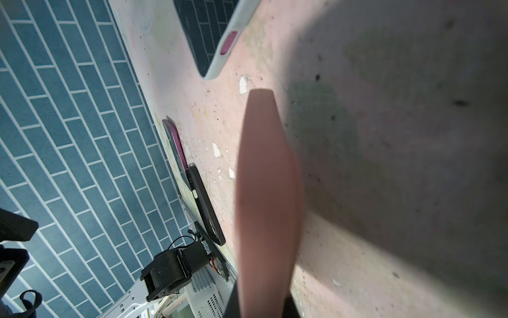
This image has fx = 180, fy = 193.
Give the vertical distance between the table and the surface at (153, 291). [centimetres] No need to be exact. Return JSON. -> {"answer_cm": 14}
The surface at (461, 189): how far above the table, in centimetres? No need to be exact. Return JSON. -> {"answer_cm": 0}
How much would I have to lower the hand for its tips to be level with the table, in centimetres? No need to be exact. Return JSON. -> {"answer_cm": 4}
